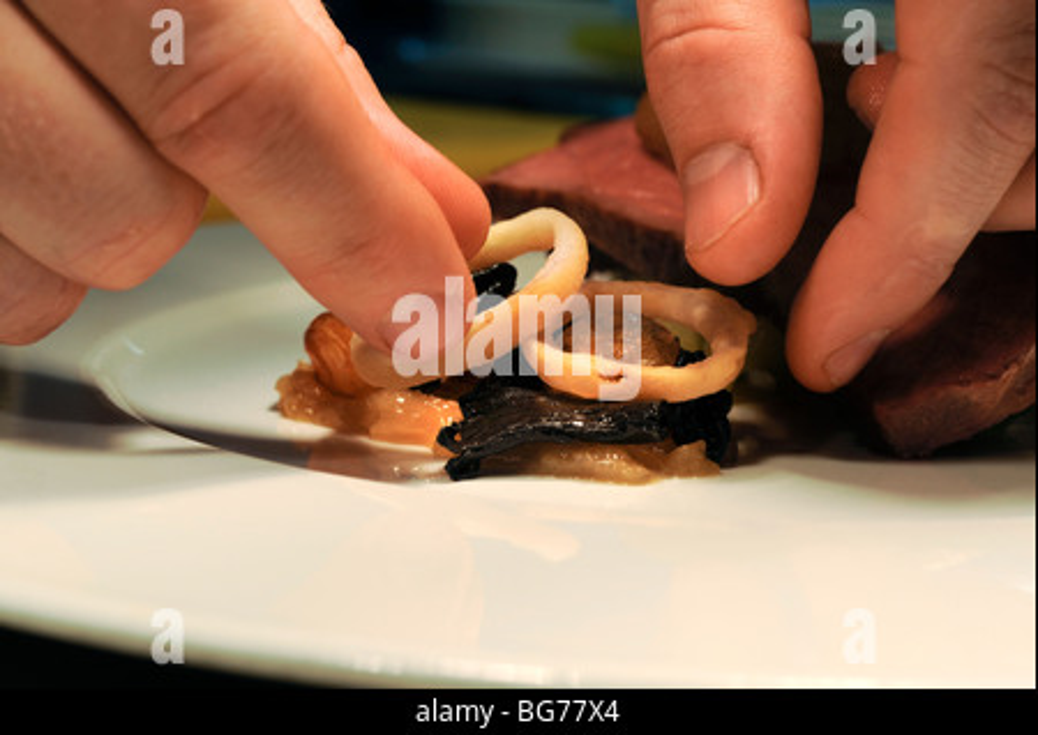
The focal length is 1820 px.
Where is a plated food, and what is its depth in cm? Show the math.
Location: (545, 372)
Opposite edges: (277, 385), (743, 362)
Span in the image = sqrt((743 - 277)^2 + (385 - 362)^2) = 467 px
True span: about 7.7 cm
Distance from the camera = focal length * true span / span in the image = 1820 * 7.7 / 467 = 30.0 cm
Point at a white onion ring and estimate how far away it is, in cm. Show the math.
Location: (508, 312)
Opposite edges: (374, 385), (582, 231)
Span in the image = sqrt((582 - 374)^2 + (385 - 231)^2) = 259 px
True span: about 4.4 cm
Distance from the camera = focal length * true span / span in the image = 1820 * 4.4 / 259 = 30.9 cm
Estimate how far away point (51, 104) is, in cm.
26.6
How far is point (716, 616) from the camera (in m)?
0.232
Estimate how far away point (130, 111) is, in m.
0.263
